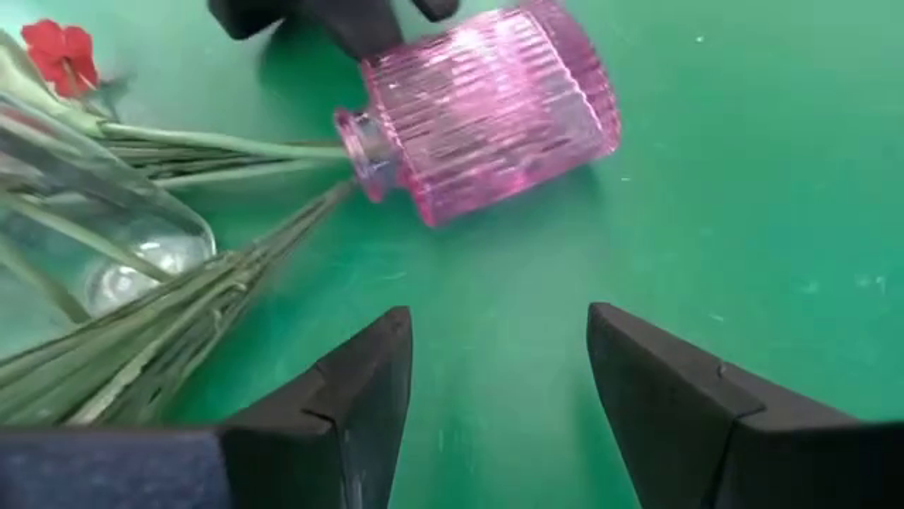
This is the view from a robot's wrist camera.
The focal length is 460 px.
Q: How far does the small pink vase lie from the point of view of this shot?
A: About 14.2 centimeters.
